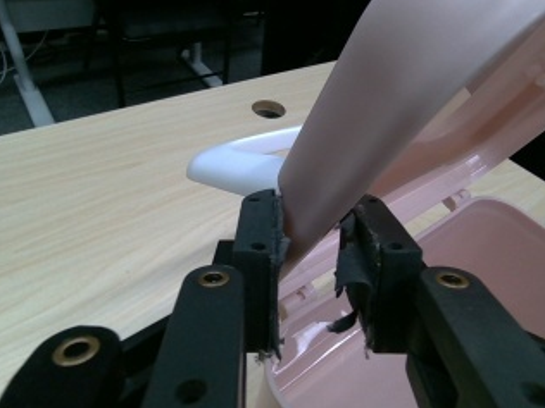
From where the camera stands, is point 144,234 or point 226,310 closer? point 226,310
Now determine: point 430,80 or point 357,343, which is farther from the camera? point 357,343
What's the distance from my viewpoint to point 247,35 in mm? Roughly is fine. 2275 millimeters
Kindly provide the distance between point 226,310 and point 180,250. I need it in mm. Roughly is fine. 299 millimeters
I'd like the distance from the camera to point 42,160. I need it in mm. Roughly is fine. 407 millimeters
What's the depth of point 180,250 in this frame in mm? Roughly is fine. 349 millimeters
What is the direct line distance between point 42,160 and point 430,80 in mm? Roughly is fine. 441 millimeters
